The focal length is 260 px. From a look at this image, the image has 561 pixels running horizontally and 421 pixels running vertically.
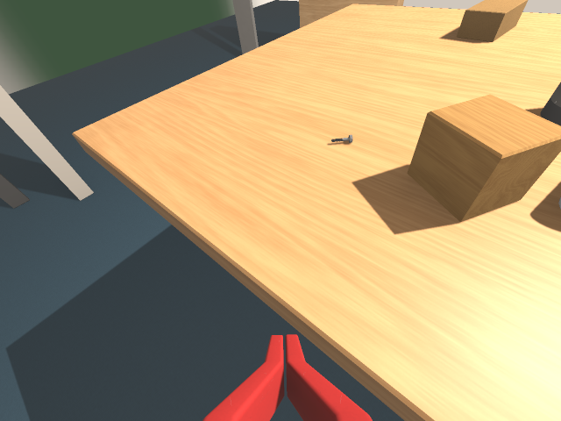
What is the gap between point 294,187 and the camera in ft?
0.699

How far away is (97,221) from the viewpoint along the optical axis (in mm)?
1454

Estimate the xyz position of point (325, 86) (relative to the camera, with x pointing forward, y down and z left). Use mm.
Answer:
(333, -158, -58)

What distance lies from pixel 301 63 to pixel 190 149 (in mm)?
239

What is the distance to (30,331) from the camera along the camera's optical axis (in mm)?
1061

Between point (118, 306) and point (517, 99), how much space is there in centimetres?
134.6

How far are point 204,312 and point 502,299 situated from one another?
106.1 cm

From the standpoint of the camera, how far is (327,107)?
29.6cm

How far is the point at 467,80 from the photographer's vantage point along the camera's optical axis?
0.307 meters

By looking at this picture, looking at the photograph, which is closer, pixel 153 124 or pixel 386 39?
pixel 153 124

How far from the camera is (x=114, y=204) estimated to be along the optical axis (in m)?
1.534

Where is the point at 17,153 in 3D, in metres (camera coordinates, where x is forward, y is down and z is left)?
(2.061, -0.453, 2.073)

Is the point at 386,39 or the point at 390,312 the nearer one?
the point at 390,312

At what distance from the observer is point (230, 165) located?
24.1 centimetres

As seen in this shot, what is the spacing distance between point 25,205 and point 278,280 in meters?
2.138

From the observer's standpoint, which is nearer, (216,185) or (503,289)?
(503,289)

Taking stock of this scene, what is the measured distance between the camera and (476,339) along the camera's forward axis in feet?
0.418
